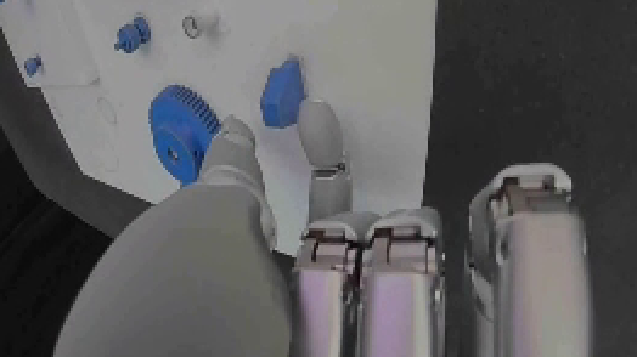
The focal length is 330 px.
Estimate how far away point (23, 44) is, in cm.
24.7
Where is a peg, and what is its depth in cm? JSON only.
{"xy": [283, 95], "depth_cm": 13.4}
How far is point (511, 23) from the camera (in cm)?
9.4
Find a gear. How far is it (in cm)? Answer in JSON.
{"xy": [183, 129], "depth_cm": 19.1}
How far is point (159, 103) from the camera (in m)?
0.197
